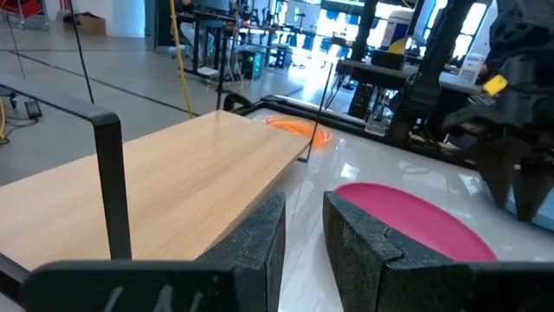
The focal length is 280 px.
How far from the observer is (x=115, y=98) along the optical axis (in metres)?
2.98

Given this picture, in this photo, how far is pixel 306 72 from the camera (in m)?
4.74

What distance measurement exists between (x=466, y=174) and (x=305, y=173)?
0.39m

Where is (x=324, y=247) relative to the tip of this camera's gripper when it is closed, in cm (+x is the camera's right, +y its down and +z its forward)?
(4.3, 8.5, 22.0)

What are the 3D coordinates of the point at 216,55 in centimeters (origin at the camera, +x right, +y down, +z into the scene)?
(-99.0, -162.8, 442.6)

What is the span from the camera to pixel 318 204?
16.17 inches

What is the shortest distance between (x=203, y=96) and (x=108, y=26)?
3374 millimetres

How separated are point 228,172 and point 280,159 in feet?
0.31

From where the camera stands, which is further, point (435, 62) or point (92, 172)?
point (435, 62)

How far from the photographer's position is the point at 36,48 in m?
3.96

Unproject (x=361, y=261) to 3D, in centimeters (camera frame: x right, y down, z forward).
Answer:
(2.0, 2.5, 6.8)

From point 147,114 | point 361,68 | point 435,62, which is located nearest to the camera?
point 435,62

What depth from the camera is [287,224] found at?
14.08 inches

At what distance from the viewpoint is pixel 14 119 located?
218.0 centimetres

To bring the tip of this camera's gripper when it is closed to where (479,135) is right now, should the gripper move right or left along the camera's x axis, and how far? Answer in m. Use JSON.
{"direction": "right", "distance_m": 0.220}

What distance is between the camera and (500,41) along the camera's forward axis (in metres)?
0.36

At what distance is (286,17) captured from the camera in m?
4.16

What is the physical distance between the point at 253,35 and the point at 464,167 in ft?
14.02

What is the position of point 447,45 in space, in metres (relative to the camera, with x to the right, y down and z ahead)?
(0.357, -0.241, 0.590)

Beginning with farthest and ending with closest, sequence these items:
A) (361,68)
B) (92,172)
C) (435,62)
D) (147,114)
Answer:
(147,114) > (361,68) > (435,62) > (92,172)

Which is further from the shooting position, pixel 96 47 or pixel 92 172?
pixel 96 47

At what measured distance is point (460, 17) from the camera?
0.56m

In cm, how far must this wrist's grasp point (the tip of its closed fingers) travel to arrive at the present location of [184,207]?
19.8

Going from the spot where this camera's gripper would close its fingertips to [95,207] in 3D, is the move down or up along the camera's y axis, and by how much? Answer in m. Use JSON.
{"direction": "down", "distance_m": 0.026}

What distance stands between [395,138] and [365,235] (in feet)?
2.28

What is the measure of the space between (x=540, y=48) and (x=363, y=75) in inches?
29.86

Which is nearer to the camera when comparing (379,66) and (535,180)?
(535,180)
